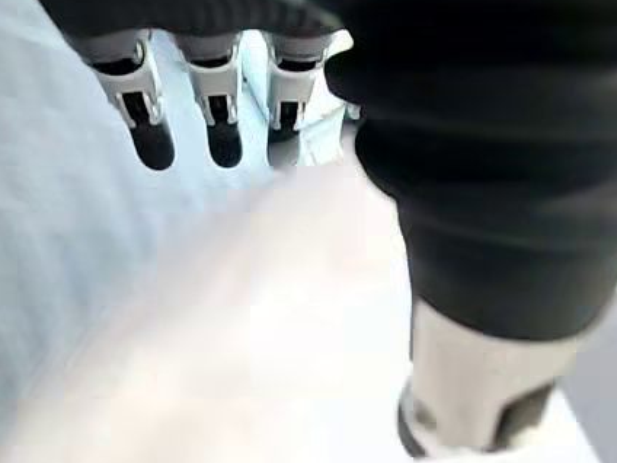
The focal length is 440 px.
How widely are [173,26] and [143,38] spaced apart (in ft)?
0.10

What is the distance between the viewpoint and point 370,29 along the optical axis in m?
0.06

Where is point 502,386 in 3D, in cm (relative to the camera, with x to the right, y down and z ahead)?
(3.6, 2.9, 9.1)

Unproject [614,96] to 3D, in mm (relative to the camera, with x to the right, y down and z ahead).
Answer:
(34, -15, 53)

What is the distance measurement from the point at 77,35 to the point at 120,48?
0.02 meters

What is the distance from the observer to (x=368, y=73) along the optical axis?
0.07 metres

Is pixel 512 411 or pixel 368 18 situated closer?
pixel 368 18

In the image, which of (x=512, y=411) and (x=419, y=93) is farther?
(x=512, y=411)

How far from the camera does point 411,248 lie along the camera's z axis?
8.5cm

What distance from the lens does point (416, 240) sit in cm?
8.2

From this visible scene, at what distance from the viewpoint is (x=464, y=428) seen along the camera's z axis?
10.2cm

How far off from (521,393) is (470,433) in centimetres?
1.7

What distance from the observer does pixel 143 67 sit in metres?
0.12

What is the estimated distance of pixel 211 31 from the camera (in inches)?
3.34

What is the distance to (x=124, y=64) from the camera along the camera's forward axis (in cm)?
11.6

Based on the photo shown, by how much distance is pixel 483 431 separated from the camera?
3.94 inches

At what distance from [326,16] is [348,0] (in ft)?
0.05

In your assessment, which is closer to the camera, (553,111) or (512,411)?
(553,111)

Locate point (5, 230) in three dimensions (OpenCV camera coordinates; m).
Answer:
(-0.419, 0.000, 0.570)

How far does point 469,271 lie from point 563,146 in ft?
0.09

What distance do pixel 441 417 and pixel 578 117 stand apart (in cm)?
7.4
